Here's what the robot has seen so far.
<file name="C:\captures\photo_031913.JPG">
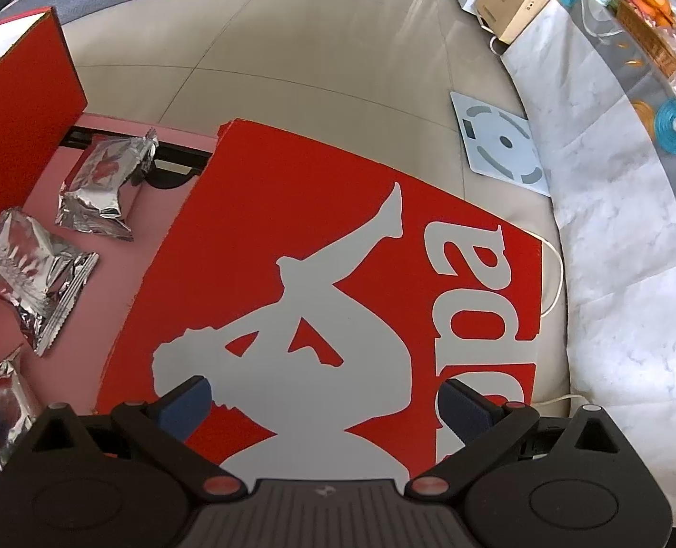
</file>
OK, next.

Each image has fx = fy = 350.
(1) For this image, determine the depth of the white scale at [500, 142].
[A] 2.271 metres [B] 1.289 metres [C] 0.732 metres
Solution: C
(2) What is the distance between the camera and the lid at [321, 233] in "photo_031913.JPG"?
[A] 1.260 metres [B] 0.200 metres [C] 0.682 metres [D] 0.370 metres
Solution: B
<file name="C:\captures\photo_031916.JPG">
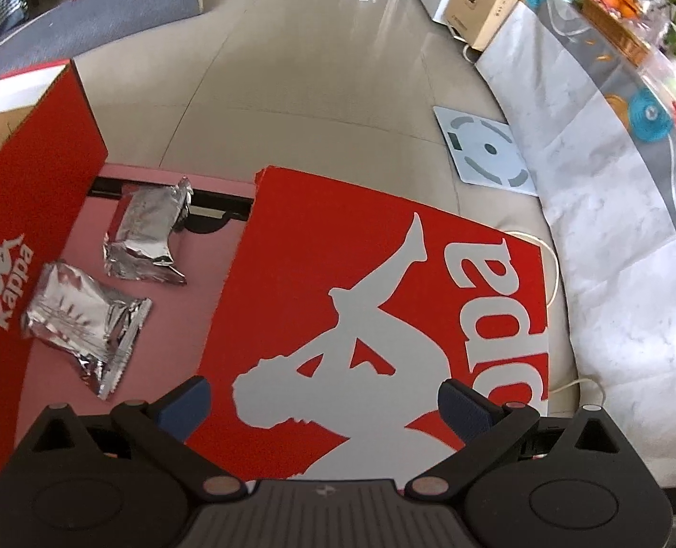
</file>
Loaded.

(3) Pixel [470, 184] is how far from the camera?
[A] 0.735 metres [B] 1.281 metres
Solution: A
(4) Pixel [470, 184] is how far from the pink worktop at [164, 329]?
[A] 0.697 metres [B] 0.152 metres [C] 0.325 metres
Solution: A
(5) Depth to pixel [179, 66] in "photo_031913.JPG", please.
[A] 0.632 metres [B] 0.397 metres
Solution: A
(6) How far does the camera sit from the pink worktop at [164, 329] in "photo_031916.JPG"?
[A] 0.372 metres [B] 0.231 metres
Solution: B
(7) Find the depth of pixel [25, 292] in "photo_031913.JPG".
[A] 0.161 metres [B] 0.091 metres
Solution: A
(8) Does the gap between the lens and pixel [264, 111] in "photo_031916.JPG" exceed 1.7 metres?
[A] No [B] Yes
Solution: A
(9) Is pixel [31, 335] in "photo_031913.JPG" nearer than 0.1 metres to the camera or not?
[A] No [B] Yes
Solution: A
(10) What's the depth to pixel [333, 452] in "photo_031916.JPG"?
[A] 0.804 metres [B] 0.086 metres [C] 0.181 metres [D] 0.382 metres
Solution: C
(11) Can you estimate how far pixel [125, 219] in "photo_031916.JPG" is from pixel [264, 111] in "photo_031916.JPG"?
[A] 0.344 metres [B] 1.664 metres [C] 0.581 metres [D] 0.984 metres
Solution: C
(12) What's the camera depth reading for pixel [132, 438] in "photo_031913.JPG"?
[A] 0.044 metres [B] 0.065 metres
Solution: B
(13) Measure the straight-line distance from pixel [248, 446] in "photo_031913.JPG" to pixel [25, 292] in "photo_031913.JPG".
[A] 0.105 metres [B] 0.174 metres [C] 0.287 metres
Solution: B
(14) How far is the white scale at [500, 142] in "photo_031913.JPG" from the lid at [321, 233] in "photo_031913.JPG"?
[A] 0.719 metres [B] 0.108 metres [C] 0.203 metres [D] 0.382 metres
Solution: A
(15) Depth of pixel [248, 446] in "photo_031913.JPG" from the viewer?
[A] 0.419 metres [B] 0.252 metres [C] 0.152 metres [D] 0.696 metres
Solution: C
